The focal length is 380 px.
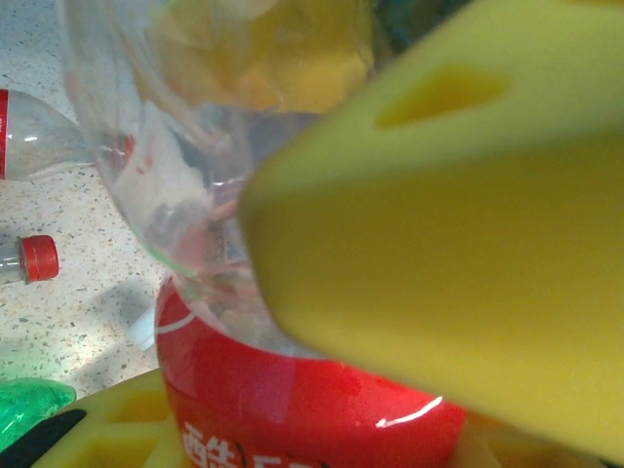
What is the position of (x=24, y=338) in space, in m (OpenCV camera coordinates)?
(-0.195, 0.072, 0.255)

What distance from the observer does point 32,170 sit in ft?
0.89

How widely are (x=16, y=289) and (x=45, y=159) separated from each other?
0.307ft

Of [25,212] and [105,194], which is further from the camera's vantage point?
[105,194]

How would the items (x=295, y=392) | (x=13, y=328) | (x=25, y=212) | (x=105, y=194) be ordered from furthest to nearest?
1. (x=105, y=194)
2. (x=25, y=212)
3. (x=13, y=328)
4. (x=295, y=392)

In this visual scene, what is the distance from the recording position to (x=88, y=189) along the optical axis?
31.4 cm

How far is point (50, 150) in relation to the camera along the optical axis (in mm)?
268

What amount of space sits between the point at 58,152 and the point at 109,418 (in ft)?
0.90

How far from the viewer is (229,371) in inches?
2.11

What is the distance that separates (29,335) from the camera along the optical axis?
0.844 feet

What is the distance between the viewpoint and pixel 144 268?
319mm

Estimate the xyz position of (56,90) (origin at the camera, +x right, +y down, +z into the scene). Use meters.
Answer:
(-0.223, -0.125, 0.327)

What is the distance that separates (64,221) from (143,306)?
0.296ft

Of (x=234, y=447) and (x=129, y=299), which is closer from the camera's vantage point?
(x=234, y=447)

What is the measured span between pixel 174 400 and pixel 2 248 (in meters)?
0.26

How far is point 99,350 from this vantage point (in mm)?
279

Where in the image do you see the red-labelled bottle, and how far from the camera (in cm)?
[292, 400], 5.2 cm

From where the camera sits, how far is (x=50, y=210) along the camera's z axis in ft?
0.96
